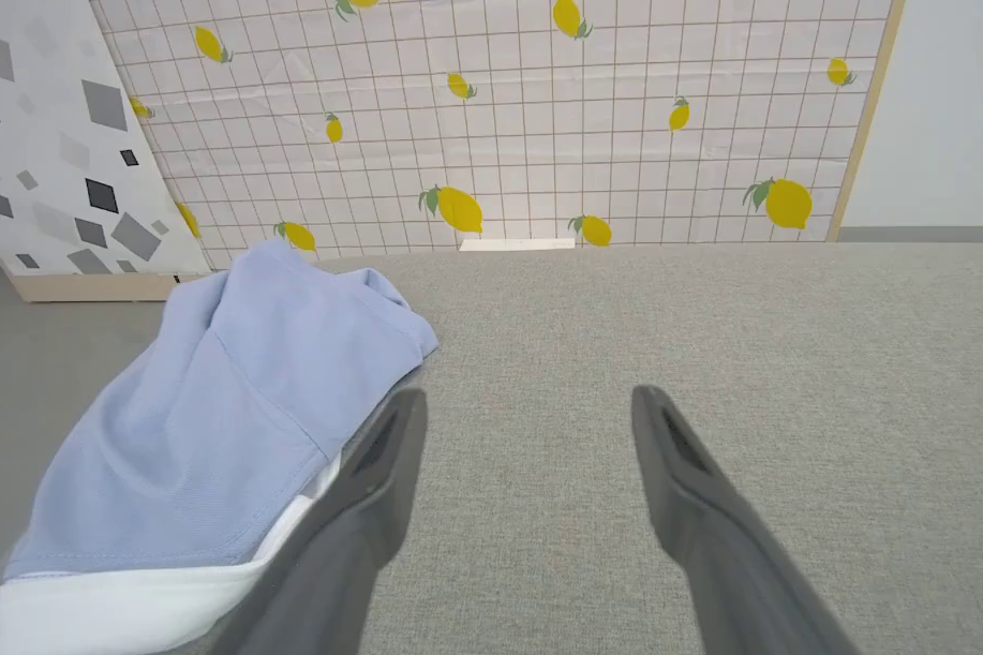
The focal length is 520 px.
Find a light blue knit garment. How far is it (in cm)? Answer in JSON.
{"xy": [244, 398], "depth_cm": 26.1}
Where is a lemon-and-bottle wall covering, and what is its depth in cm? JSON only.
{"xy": [373, 127], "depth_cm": 90.1}
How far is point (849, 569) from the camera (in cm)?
21.5
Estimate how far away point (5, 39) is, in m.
0.852
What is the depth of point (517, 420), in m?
0.296
